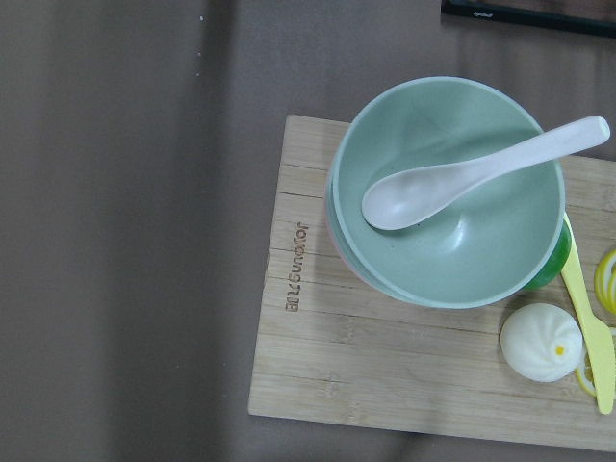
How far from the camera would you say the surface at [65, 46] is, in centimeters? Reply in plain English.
The range from the camera to the surface at [65, 46] is 35.9 centimeters.

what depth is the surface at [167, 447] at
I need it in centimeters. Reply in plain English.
Along the camera's viewing axis, the surface at [167, 447] is 35.1 centimeters out.

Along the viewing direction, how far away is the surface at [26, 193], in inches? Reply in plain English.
The camera sees the surface at [26, 193] at a depth of 13.9 inches.

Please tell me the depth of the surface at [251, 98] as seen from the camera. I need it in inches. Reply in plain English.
Relative to the camera, the surface at [251, 98] sits at a depth of 14.4 inches.

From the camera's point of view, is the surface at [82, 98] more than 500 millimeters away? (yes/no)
no

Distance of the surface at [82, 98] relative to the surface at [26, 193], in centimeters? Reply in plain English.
The segment joining the surface at [26, 193] and the surface at [82, 98] has a length of 8.8 centimeters.

